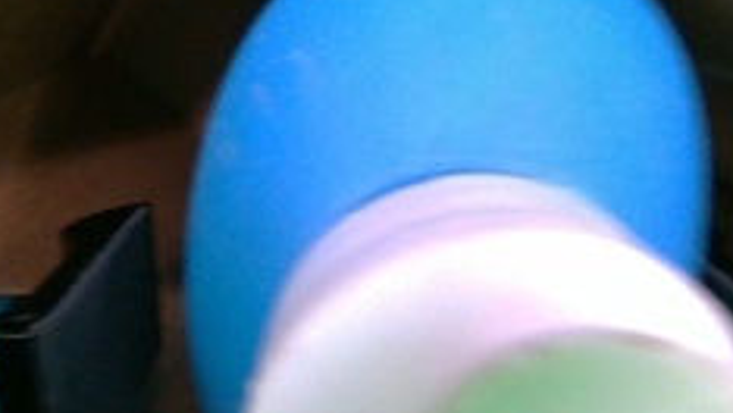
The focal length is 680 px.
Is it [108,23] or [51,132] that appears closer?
[51,132]

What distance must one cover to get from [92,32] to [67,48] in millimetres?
18

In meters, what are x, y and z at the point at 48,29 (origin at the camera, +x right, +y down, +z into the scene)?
(-0.074, -0.041, 0.156)

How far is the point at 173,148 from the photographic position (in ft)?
0.655

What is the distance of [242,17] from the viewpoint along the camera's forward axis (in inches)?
8.54

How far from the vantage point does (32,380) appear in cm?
6.5

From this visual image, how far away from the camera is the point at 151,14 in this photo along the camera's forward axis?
0.703 feet

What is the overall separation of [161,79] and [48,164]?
8.7 cm

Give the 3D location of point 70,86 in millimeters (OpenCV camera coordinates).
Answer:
(-80, -32, 180)

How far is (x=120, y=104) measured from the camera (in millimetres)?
194

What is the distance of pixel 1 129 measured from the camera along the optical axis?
13.8 cm

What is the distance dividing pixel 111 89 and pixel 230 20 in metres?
0.044

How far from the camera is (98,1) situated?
0.187 meters

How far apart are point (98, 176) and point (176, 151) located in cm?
4.8

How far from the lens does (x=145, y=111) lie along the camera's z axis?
0.675ft

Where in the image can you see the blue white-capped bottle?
(443, 173)
